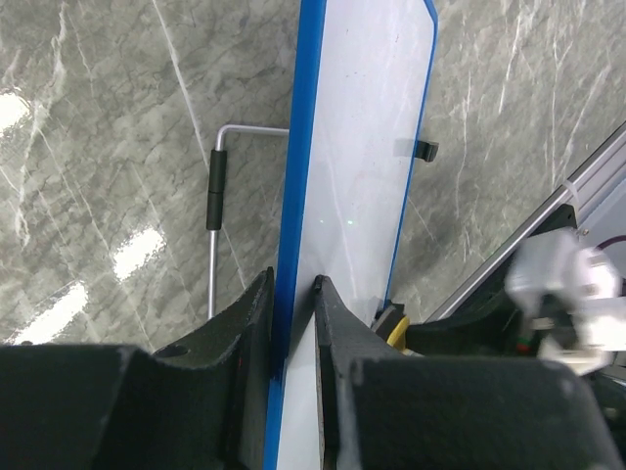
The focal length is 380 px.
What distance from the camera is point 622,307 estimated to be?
17.1 cm

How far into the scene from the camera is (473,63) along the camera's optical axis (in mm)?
322

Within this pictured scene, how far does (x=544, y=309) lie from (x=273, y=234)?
18.1 cm

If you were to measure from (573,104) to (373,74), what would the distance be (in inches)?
13.80

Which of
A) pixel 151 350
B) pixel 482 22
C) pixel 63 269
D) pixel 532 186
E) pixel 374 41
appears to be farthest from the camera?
pixel 532 186

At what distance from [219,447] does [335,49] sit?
0.12 metres

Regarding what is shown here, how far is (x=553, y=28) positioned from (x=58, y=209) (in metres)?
0.43

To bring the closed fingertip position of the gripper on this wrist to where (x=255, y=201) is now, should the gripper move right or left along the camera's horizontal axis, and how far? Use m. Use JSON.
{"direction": "left", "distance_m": 0.034}

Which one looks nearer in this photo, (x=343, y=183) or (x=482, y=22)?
(x=343, y=183)

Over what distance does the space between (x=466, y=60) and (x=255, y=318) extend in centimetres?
31.1

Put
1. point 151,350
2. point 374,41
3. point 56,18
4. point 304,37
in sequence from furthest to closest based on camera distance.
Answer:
point 151,350
point 56,18
point 374,41
point 304,37

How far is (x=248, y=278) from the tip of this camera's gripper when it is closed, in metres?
0.15

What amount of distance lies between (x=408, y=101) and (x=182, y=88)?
0.455 ft

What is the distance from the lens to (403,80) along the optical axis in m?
0.22

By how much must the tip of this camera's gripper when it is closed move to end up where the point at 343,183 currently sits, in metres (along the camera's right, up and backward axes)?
(0.019, 0.040, -0.009)

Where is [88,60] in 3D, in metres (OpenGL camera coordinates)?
(-0.120, 0.095, -0.204)

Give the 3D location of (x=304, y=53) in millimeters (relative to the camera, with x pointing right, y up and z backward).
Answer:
(-2, 54, -111)

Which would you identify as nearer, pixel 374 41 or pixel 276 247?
pixel 374 41

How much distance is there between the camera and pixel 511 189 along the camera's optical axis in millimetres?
399

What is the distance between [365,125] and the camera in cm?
16.9

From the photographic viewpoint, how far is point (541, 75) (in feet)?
1.19

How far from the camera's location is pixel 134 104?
0.721 feet

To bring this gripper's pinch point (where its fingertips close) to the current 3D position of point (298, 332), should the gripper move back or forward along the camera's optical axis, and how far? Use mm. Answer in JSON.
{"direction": "back", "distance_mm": 60}

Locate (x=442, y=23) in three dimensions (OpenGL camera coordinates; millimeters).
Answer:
(102, 166, -295)

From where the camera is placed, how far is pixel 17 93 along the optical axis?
7.66 inches

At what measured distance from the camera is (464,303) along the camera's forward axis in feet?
1.38
